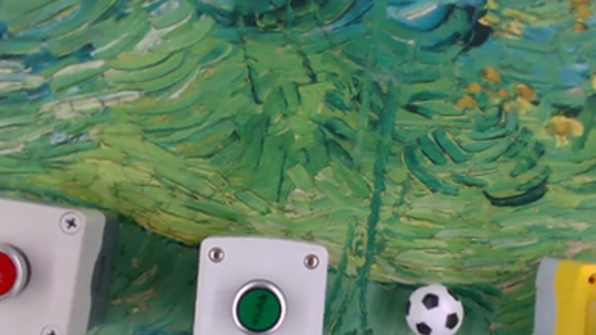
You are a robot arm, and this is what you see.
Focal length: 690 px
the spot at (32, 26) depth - 45.2 centimetres.
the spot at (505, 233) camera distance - 44.8 centimetres.
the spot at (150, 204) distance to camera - 44.6 centimetres.
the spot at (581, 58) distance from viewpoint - 45.6 centimetres.
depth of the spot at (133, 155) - 44.8 centimetres.
